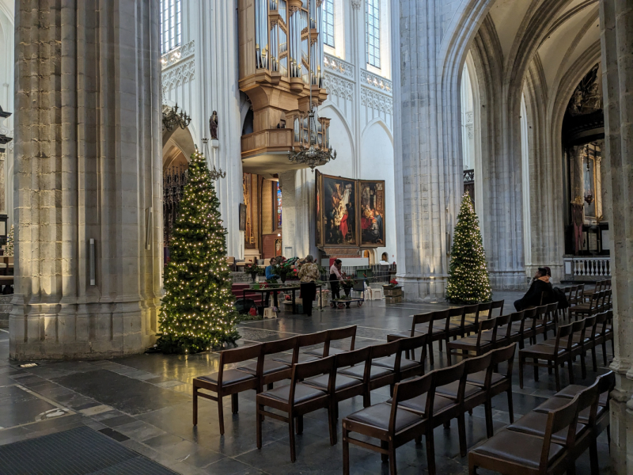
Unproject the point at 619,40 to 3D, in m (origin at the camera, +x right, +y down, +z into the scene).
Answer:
(1.98, -1.28, 3.35)

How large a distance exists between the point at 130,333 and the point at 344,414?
14.2 ft

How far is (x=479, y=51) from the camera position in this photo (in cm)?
2070

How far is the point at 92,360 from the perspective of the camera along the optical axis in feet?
24.3

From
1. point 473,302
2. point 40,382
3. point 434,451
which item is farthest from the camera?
point 473,302

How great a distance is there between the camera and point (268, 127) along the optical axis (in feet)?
68.3

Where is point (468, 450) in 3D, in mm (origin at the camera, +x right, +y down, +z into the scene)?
(1136, 1593, 3842)

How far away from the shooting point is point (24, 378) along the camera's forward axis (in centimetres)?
634

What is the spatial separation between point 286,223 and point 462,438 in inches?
810

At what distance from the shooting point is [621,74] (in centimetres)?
330

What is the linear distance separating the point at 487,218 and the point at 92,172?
1654 cm

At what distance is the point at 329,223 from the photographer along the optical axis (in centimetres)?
2395

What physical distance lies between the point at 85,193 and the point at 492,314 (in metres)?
9.02

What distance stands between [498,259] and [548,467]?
18731 millimetres

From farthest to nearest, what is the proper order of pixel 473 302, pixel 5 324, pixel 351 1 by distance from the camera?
pixel 351 1
pixel 473 302
pixel 5 324

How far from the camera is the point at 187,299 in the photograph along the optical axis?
7.70 meters

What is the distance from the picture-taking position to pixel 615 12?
11.2 feet

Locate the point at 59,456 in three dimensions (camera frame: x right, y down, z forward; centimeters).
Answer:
(-193, 164, 385)

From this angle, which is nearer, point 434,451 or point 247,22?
point 434,451

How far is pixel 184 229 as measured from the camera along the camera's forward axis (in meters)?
7.89

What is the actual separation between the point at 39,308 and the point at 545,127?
22960 millimetres

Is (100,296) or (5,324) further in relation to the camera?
(5,324)

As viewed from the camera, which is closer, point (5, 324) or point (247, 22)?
point (5, 324)
